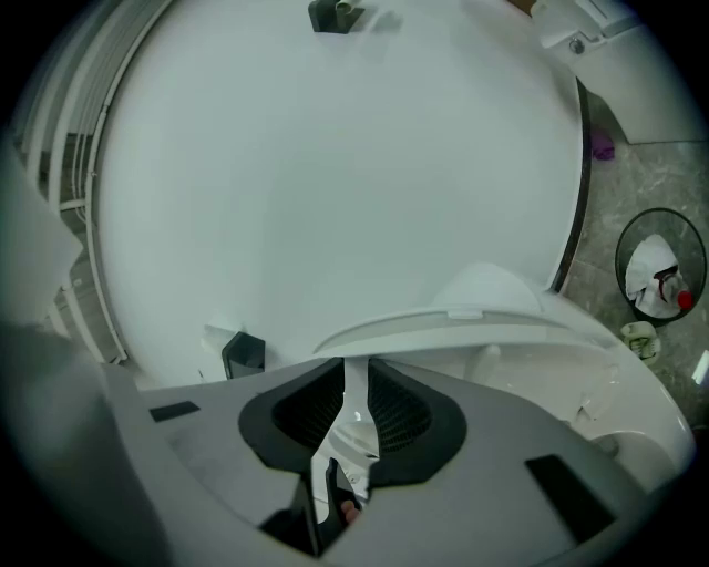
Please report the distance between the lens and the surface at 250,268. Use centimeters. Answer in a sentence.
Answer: The surface at 250,268 sits 41.7 centimeters from the camera.
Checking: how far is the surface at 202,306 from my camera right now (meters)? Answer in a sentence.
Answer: Relative to the camera, the surface at 202,306 sits at a depth of 0.463 meters.
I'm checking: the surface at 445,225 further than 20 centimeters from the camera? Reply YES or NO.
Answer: YES.
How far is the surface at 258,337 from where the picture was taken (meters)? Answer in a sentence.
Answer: The range from the camera to the surface at 258,337 is 0.487 meters.
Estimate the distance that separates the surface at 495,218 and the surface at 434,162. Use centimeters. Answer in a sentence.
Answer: The vector from the surface at 495,218 to the surface at 434,162 has a length of 21.8 centimeters.
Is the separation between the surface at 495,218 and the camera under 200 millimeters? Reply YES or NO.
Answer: NO.
